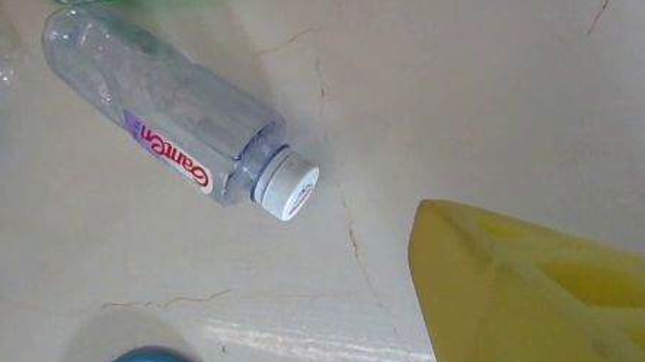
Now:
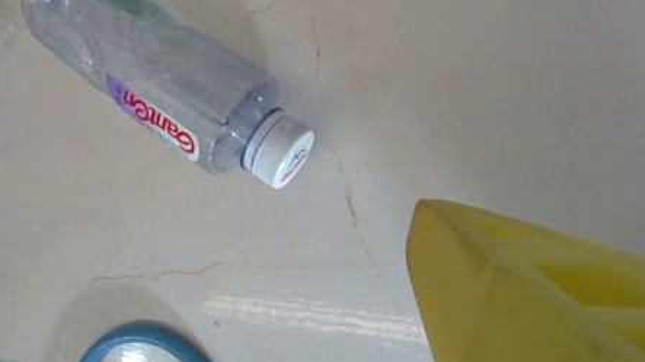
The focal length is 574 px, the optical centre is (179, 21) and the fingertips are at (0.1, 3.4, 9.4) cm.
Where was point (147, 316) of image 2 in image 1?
[157, 342]
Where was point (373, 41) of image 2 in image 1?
[374, 83]
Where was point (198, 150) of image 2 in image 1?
[212, 184]
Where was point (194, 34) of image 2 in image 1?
[206, 73]
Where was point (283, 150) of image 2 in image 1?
[291, 185]
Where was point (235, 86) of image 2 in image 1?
[246, 124]
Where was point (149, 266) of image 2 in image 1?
[159, 294]
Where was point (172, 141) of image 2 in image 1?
[187, 174]
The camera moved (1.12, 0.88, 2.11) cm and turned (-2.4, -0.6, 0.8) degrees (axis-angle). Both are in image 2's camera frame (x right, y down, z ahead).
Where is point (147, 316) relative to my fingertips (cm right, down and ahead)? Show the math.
Match in image 1: (157, 342)
Lens distortion: small
Without the rotation = (157, 342) rotated by (2.4, 0.6, -0.8) degrees = (168, 311)
Shift in x = 168 - 147 = 21 px
Pixels from centre = 168 - 179 = -11 px
Depth = (focal length × move right - pixels from centre × move ahead) / shift = (574 × 1.12 - (-11) × 2.11) / 21 = (642.88 - (-23.21)) / 21 = 666.09 / 21 = 31.7 cm
Right of the camera = (x - centre x) × depth / focal length = (147 - 179) × 31.7 / 574 = -1.8 cm
Down from the camera = (y - centre y) × depth / focal length = (316 - 21) × 31.7 / 574 = 16.3 cm
From the fingertips = (right, down, depth) - fingertips = (-1.8, 16.3, 31.7) - (0.1, 3.4, 9.4) = (-1.9, 12.9, 22.3) cm
Is that point where the fingertips would close? no
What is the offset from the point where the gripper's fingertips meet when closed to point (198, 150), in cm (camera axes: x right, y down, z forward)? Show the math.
Match in image 1: (212, 184)
Lens distortion: small
Without the rotation = (212, 184) rotated by (2.4, 0.6, -0.8) degrees = (220, 158)
Shift in x = 220 - 198 = 22 px
Pixels from centre = 220 - 179 = 41 px
Depth = (focal length × move right - pixels from centre × move ahead) / shift = (574 × 1.12 - 41 × 2.11) / 22 = (642.88 - 86.51) / 22 = 556.37 / 22 = 25.3 cm
Right of the camera = (x - centre x) × depth / focal length = (198 - 179) × 25.3 / 574 = 0.8 cm
Down from the camera = (y - centre y) × depth / focal length = (150 - 21) × 25.3 / 574 = 5.7 cm
From the fingertips = (right, down, depth) - fingertips = (0.8, 5.7, 25.3) - (0.1, 3.4, 9.4) = (0.7, 2.3, 15.9) cm
Is that point where the fingertips would close? no
